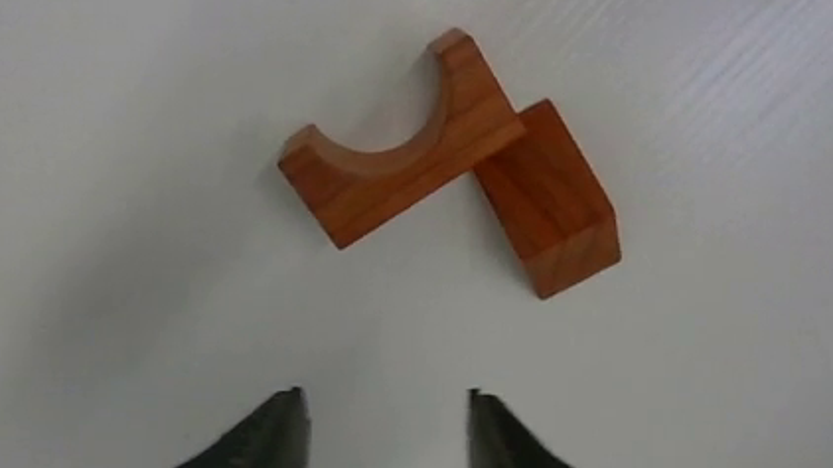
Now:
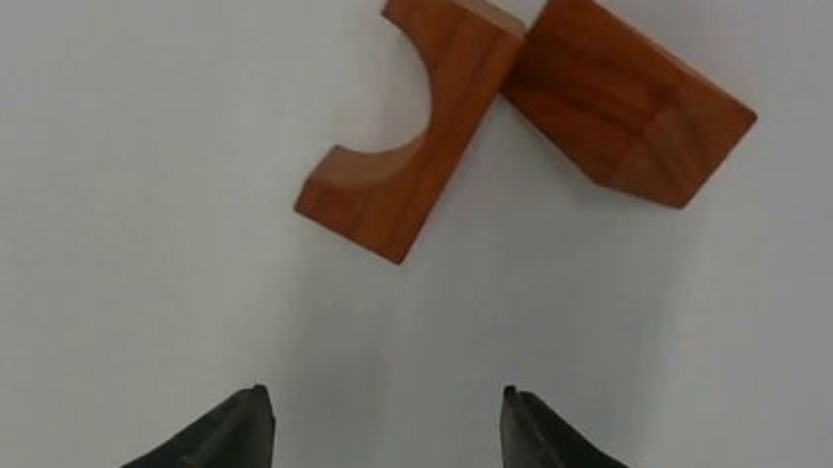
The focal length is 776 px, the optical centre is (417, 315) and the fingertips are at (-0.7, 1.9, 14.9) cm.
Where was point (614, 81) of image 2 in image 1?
[561, 190]
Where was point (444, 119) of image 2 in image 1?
[438, 156]
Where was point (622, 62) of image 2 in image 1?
[572, 179]
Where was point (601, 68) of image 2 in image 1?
[554, 175]
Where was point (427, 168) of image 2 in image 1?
[405, 186]
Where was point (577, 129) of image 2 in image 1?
[520, 211]
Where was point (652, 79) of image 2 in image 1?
[589, 203]
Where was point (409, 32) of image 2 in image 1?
[450, 81]
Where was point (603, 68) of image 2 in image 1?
[556, 176]
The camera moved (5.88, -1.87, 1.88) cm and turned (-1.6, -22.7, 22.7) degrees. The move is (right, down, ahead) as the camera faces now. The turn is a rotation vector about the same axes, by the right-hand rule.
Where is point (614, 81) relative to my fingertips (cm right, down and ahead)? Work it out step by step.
Same point in image 1: (561, 190)
Lens distortion: small
Corrected for the turn = (561, 190) rotated by (1.6, 22.7, -22.7) degrees = (837, 26)
Parallax in x = 837 - 614 = 223 px
Pixels from centre = 837 - 417 = 420 px
Depth = (focal length × move right - pixels from centre × move ahead) / parallax = (776 × 5.88 - 420 × 1.88) / 223 = (4562.88 - 789.6) / 223 = 3773.28 / 223 = 16.9 cm
Right of the camera = (x - centre x) × depth / focal length = (614 - 417) × 16.9 / 776 = 4.3 cm
Down from the camera = (y - centre y) × depth / focal length = (81 - 315) × 16.9 / 776 = -5.1 cm
Offset = (right, down, depth) - fingertips = (4.3, -5.1, 16.9) - (-0.7, 1.9, 14.9) = (5.0, -7.0, 2.0) cm
Between the fingers? no
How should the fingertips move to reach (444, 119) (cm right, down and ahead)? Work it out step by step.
Same point in image 1: (438, 156)
Lens distortion: small
Corrected for the turn = (438, 156) rotated by (1.6, 22.7, -22.7) degrees = (682, 61)
Parallax in x = 682 - 444 = 238 px
Pixels from centre = 682 - 417 = 265 px
Depth = (focal length × move right - pixels from centre × move ahead) / parallax = (776 × 5.88 - 265 × 1.88) / 238 = (4562.88 - 498.2) / 238 = 4064.68 / 238 = 17.1 cm
Right of the camera = (x - centre x) × depth / focal length = (444 - 417) × 17.1 / 776 = 0.6 cm
Down from the camera = (y - centre y) × depth / focal length = (119 - 315) × 17.1 / 776 = -4.3 cm
Offset = (right, down, depth) - fingertips = (0.6, -4.3, 17.1) - (-0.7, 1.9, 14.9) = (1.3, -6.2, 2.2) cm
Between the fingers? no
